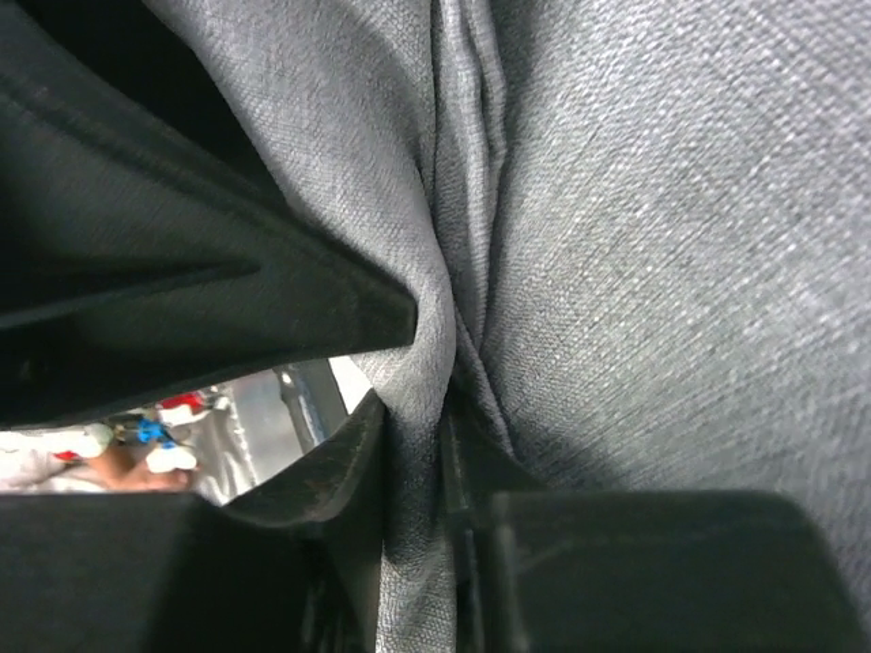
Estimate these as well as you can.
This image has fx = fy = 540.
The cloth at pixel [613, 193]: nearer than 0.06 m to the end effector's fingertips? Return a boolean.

false

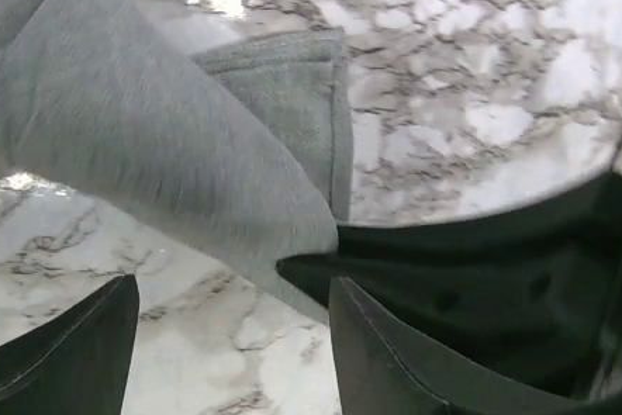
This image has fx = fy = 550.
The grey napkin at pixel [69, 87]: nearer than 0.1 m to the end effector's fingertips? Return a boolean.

true

